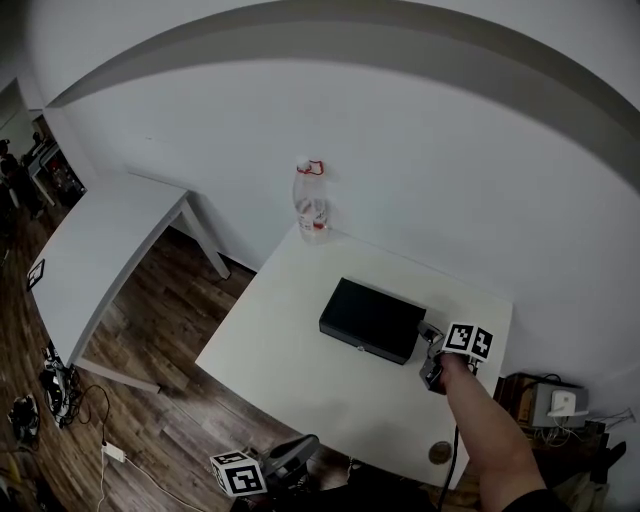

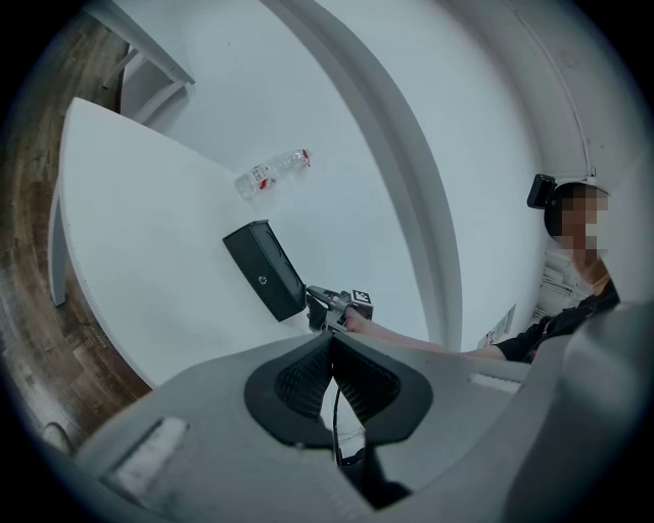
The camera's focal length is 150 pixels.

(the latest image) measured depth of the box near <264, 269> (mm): 324
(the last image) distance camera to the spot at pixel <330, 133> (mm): 527
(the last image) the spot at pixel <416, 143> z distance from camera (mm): 481
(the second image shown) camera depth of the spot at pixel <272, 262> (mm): 335
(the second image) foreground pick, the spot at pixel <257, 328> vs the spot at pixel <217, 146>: spot at pixel <257, 328>
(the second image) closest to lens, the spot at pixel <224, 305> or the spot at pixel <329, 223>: spot at pixel <224, 305>
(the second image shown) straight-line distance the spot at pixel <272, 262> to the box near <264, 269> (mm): 24
